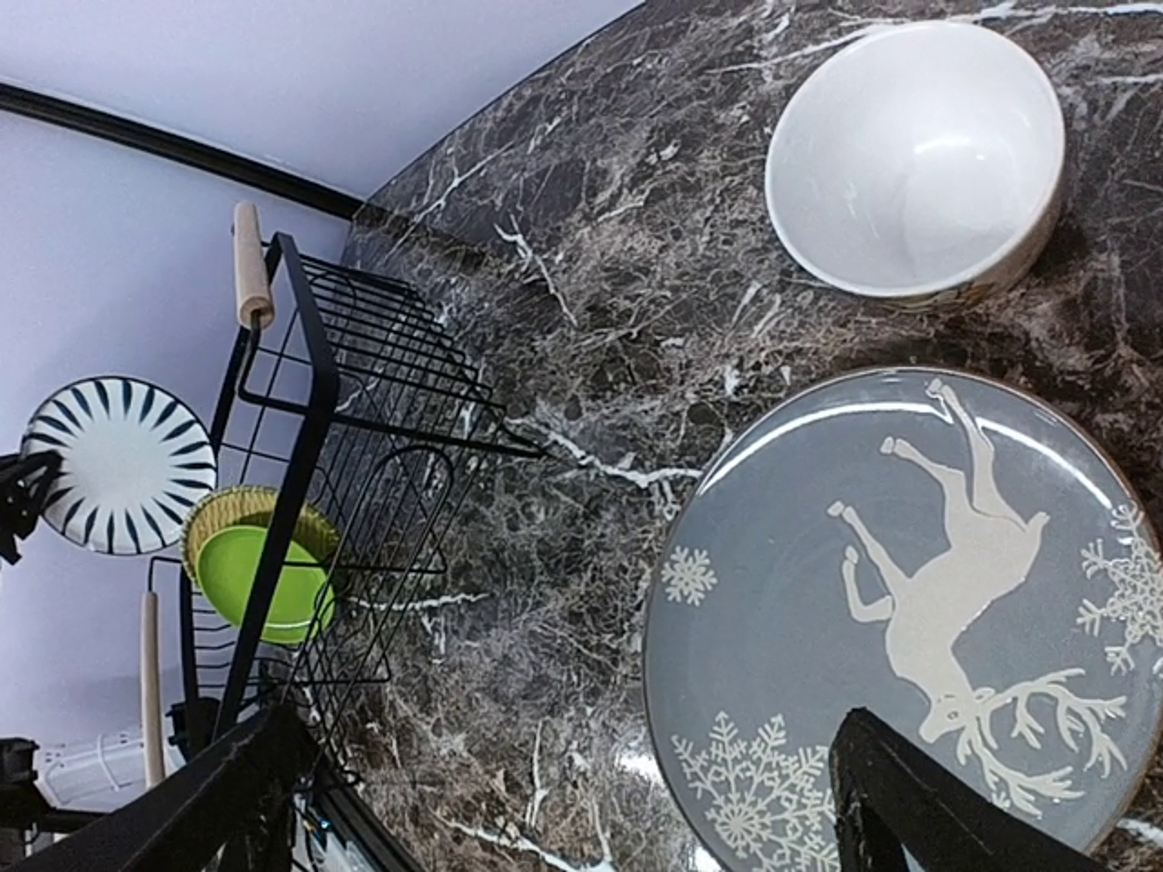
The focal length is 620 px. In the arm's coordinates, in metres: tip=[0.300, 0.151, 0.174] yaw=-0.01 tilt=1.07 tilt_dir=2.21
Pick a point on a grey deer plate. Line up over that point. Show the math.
Grey deer plate: at (914, 545)
Going straight down, the gripper lands at: (896, 671)
Offset right in the picture ≈ 0.012 m
Offset up in the picture ≈ 0.045 m
Picture right, in the arm's axes = (cos(yaw), sin(yaw)) = (cos(-0.01), sin(-0.01)) = (1.000, -0.010)
Picture up, in the arm's axes = (-sin(yaw), cos(yaw)) = (0.010, 1.000)
Move = offset right × picture right + offset up × picture up = 0.012 × (1.000, -0.010) + 0.045 × (0.010, 1.000) = (0.012, 0.045) m
Goal = tip + move = (0.300, 0.151) + (0.012, 0.045) = (0.312, 0.196) m
Length of the move = √(0.012² + 0.045²) = 0.047 m
Lined up before moving (within 0.02 m)? 0.047 ≥ 0.02, so no
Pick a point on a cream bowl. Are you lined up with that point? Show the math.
Cream bowl: at (918, 149)
Going straight down, the gripper lands at: (896, 671)
Offset right in the picture ≈ 0.055 m
Offset up in the picture ≈ 0.199 m
Picture right, in the arm's axes = (cos(yaw), sin(yaw)) = (cos(-0.01), sin(-0.01)) = (1.000, -0.010)
Picture up, in the arm's axes = (-sin(yaw), cos(yaw)) = (0.010, 1.000)
Move = offset right × picture right + offset up × picture up = 0.055 × (1.000, -0.010) + 0.199 × (0.010, 1.000) = (0.057, 0.198) m
Goal = tip + move = (0.300, 0.151) + (0.057, 0.198) = (0.357, 0.349) m
Length of the move = √(0.057² + 0.198²) = 0.206 m
Lined up (within 0.02 m)? 0.206 ≥ 0.02, so no
